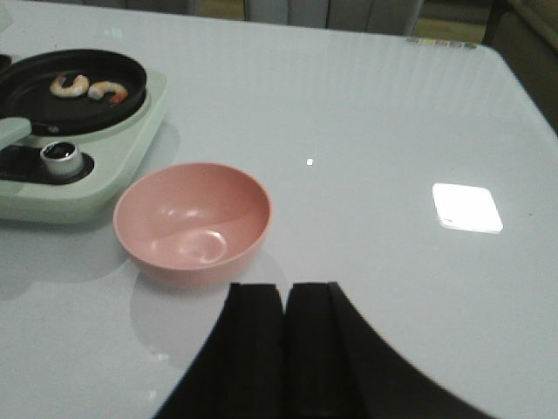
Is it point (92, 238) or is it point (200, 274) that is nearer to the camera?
point (200, 274)

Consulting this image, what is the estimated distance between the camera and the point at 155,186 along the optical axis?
40.4cm

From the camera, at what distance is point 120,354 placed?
0.34 metres

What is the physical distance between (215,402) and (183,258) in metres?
0.33

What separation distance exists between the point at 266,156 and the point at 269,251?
0.519 feet

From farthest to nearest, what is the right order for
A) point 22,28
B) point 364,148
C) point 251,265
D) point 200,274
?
point 22,28
point 364,148
point 251,265
point 200,274

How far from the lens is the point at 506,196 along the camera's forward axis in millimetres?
508

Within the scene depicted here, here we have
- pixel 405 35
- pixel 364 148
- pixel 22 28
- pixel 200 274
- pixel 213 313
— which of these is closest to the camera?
pixel 200 274

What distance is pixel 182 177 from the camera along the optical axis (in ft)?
1.36

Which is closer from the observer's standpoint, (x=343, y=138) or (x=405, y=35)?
(x=343, y=138)

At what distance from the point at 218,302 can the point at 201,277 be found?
5.0 cm

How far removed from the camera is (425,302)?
0.39m

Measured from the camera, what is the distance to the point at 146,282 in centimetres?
38.8

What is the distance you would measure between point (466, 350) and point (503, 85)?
21.18 inches

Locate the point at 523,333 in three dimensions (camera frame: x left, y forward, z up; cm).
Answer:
(-21.1, 37.0, -11.5)

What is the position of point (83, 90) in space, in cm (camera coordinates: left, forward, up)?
(22.6, 50.7, 12.7)

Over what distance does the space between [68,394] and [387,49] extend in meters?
0.75

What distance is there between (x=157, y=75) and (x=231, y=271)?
32.1cm

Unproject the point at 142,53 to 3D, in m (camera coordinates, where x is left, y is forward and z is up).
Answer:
(0.228, 0.736, 0.248)

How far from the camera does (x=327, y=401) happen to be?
0.07 metres

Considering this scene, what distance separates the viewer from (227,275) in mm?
353

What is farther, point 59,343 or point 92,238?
point 92,238

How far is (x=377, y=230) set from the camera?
0.45 m
